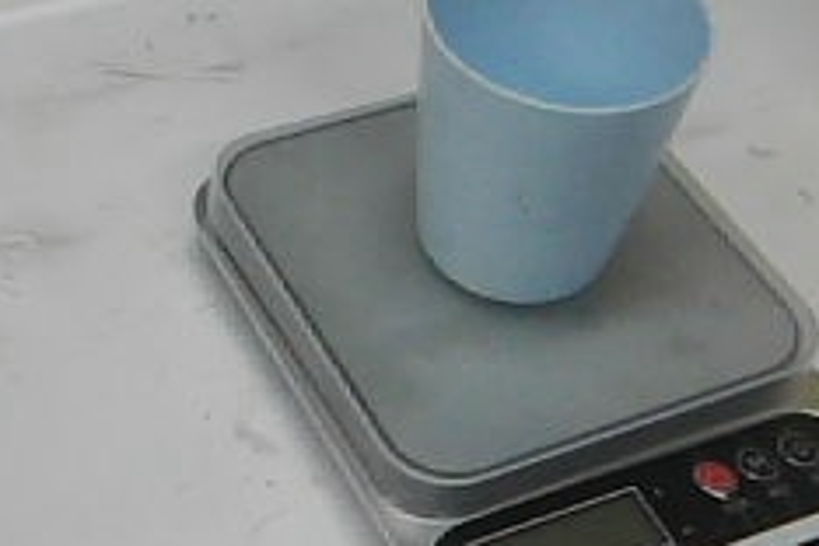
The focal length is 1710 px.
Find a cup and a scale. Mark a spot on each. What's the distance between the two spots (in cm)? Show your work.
Cup: at (568, 47), depth ≈ 47.6 cm
Scale: at (617, 477), depth ≈ 47.3 cm
Gap in the image plane ≈ 12.0 cm
Depth gap = 47.6 - 47.3 = 0.3 cm
Distance = sqrt(gap in the image plane^2 + depth gap^2) = sqrt(12.0^2 + 0.3^2) = 12.0 cm
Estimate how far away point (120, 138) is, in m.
0.580
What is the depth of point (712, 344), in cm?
48.9
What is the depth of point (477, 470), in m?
0.452
